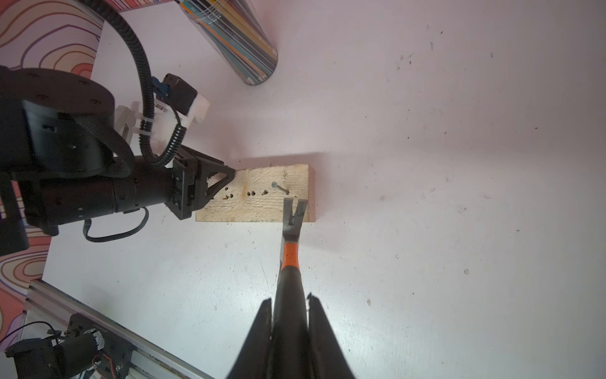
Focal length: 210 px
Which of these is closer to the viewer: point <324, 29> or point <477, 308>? Point <477, 308>
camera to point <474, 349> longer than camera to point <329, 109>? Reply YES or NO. NO
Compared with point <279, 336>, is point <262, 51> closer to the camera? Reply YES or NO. NO
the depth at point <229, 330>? 14.1 inches
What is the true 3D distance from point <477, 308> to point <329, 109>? 12.5 inches
